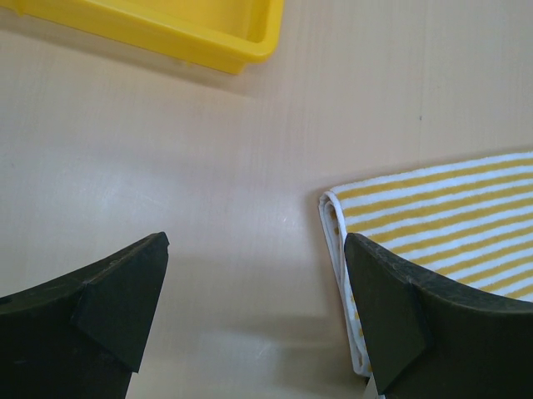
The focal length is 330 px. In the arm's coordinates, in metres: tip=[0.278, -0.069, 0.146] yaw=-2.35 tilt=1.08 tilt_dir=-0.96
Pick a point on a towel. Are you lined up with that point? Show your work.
Towel: pixel (458, 219)
Spot straight below the gripper: (212, 248)
Offset right in the picture ≈ 0.267 m
Offset up in the picture ≈ 0.031 m
Picture right, in the arm's axes = (cos(yaw), sin(yaw)) = (cos(-2.35), sin(-2.35)) = (-0.703, -0.711)
Picture up, in the arm's axes = (-sin(yaw), cos(yaw)) = (0.711, -0.703)
Move = offset right · picture right + offset up · picture up = 0.267 · (-0.703, -0.711) + 0.031 · (0.711, -0.703) = (-0.166, -0.212) m
Target = tip + move = (0.278, -0.069) + (-0.166, -0.212) = (0.112, -0.281) m
Length of the move = √((-0.166)² + (-0.212)²) = 0.269 m
Lined up (within 0.02 m)? 0.269 ≥ 0.02, so no
